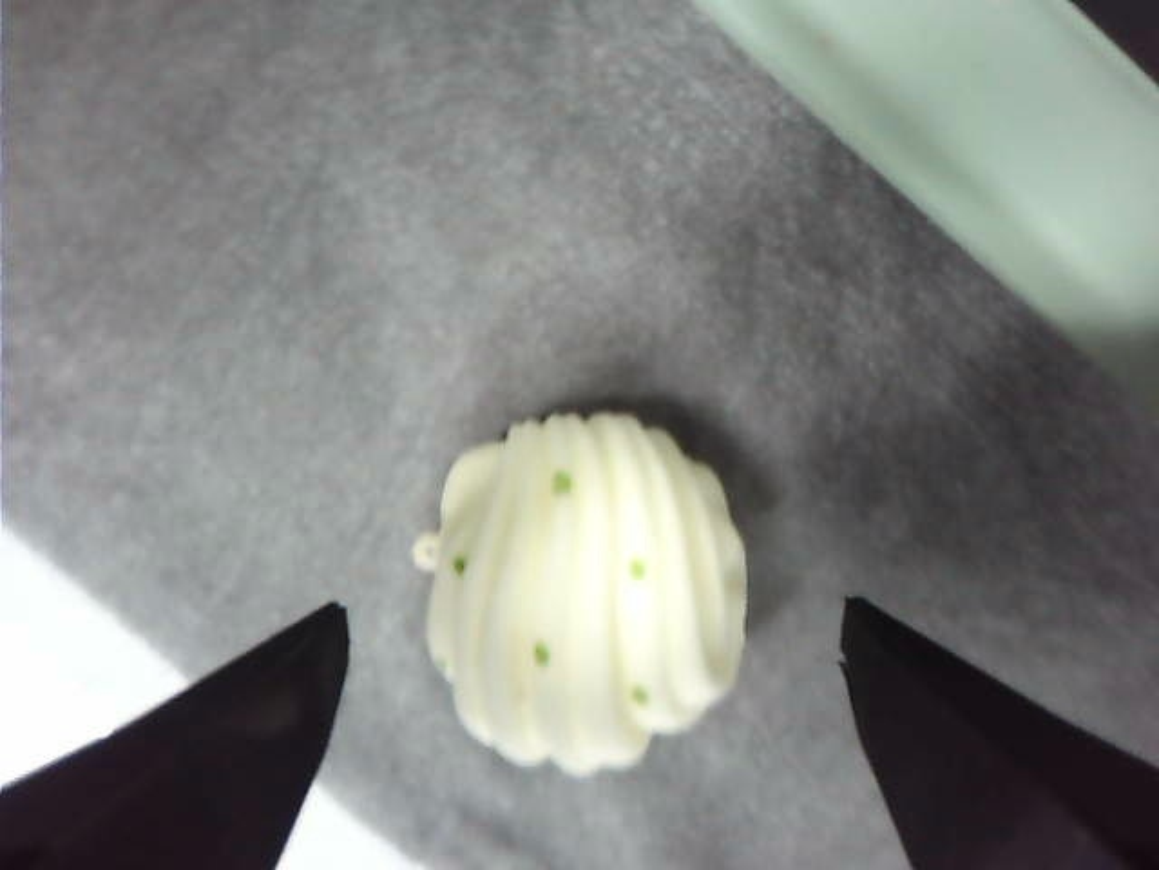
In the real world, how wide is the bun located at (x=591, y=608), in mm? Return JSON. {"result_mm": 52}
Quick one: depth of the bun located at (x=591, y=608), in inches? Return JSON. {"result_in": 4.7}
